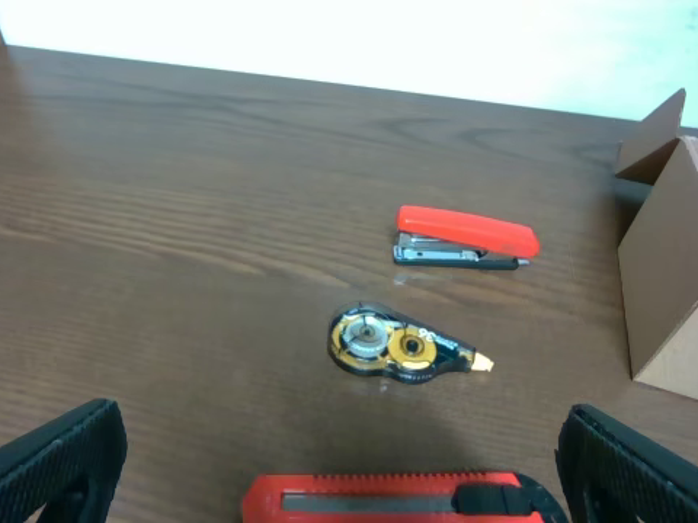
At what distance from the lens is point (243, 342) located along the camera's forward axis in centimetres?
28.7

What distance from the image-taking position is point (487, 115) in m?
0.550

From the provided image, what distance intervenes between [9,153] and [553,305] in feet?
1.582

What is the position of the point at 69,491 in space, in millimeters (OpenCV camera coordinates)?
(-49, 40, 81)

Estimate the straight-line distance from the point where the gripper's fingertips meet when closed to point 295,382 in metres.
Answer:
0.179

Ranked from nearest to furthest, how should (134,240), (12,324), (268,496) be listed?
(268,496) < (12,324) < (134,240)

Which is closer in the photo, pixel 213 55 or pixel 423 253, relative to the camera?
pixel 423 253

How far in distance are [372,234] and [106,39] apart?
47.4 cm

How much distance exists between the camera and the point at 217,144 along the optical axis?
0.461 m

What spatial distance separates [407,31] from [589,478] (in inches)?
21.43

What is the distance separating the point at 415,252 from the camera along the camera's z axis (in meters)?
0.345

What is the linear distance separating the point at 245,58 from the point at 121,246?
1.131 ft

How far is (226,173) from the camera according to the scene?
0.424m

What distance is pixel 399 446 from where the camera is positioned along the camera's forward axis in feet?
0.802

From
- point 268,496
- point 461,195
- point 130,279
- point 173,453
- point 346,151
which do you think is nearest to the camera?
point 268,496

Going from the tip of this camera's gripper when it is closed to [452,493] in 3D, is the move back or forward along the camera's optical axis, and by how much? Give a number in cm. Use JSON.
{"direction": "forward", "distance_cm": 12.3}

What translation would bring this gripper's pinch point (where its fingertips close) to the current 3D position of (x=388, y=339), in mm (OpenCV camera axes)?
(26, 12, 183)

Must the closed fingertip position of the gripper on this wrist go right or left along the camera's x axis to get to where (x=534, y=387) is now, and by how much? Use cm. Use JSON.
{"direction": "right", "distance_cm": 11.1}

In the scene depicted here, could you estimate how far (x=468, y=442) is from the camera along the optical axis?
0.249 meters

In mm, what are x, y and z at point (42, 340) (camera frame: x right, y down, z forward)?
(-184, 48, 277)

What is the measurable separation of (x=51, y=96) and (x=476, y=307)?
1.668 ft

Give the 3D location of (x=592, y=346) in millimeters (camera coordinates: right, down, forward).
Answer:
(156, 55, 304)

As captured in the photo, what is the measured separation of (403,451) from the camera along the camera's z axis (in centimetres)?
24.3

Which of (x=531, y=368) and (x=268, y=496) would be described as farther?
(x=531, y=368)

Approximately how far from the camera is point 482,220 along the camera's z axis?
341 mm

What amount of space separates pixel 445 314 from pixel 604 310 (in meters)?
0.113

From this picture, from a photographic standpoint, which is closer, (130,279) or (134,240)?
(130,279)
